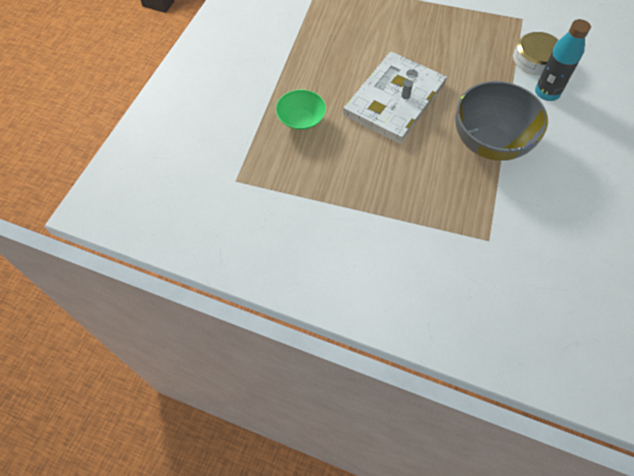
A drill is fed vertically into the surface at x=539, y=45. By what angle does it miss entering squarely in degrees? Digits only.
0

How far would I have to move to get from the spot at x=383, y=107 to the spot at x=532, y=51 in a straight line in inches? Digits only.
11.9

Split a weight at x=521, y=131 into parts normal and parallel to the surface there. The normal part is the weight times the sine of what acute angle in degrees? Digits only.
48

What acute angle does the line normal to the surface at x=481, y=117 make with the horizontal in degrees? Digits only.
53

